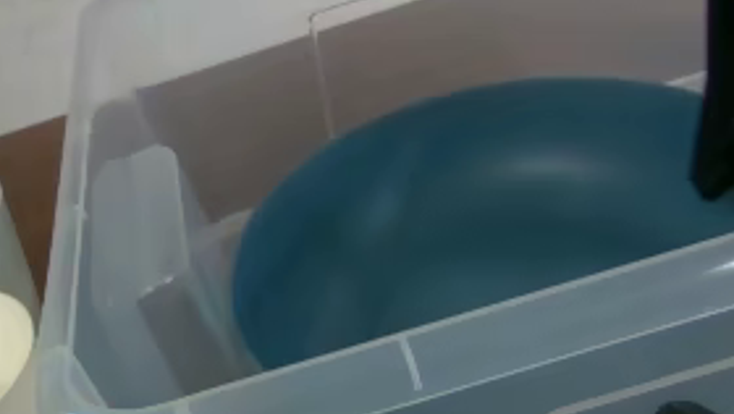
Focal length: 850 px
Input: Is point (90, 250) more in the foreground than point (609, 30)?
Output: yes
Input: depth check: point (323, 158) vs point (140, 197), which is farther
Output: point (323, 158)
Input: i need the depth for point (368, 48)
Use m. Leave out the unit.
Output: 0.398
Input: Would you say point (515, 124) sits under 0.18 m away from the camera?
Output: no
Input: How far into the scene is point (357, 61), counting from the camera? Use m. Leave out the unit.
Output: 0.399
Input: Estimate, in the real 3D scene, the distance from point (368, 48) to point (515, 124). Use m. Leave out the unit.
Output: 0.079
